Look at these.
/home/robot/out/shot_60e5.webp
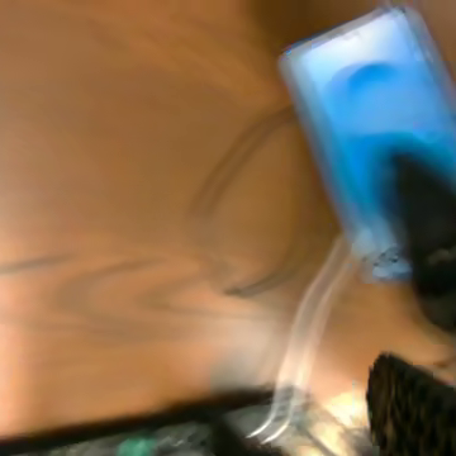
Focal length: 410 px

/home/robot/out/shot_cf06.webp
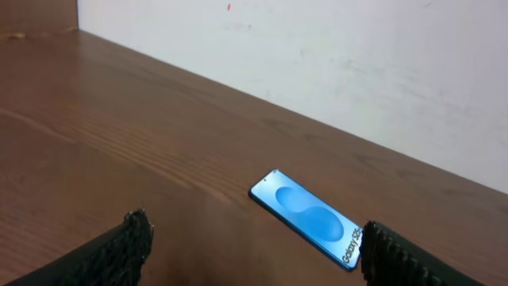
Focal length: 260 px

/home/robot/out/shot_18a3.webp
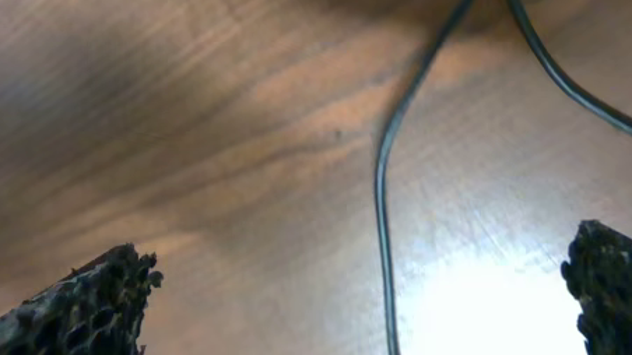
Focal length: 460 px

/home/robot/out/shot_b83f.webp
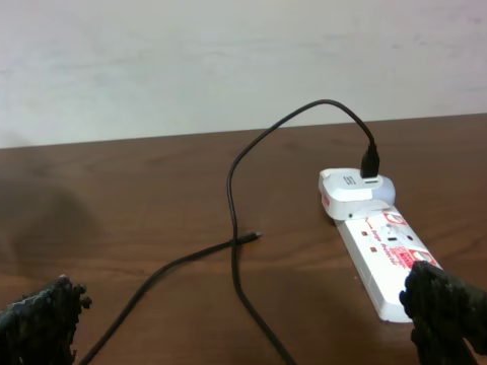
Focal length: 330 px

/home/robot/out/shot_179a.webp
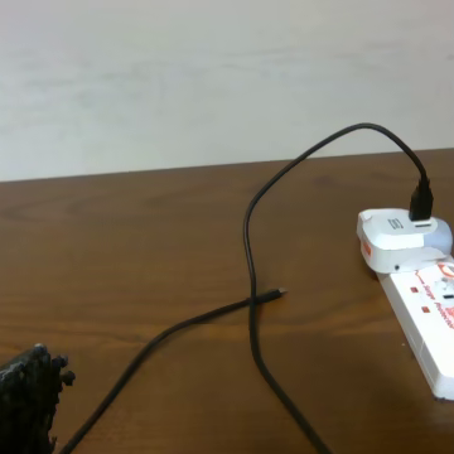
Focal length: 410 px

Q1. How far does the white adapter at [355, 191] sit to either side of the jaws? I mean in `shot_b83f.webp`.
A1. 12.3 cm right

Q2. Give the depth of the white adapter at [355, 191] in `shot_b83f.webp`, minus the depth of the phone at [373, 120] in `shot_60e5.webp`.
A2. 7.7 cm

